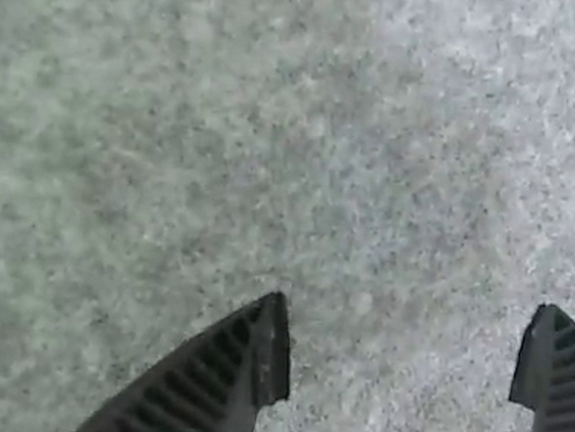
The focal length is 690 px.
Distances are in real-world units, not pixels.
the spot at pixel 461,6 / the spot at pixel 380,309 distance: 6.5cm
the spot at pixel 295,322 depth from viewpoint: 13.7cm
depth at the spot at pixel 461,6: 14.1cm
the spot at pixel 465,237 camera distance: 14.4cm
viewer distance to the spot at pixel 339,35: 13.6cm
